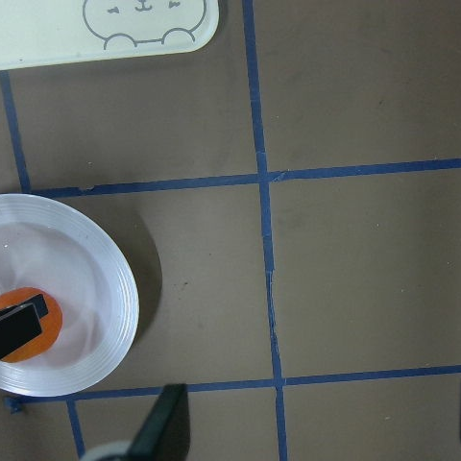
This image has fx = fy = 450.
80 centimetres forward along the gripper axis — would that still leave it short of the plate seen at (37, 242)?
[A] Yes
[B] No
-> B
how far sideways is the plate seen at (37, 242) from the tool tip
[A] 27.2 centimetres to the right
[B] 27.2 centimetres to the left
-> B
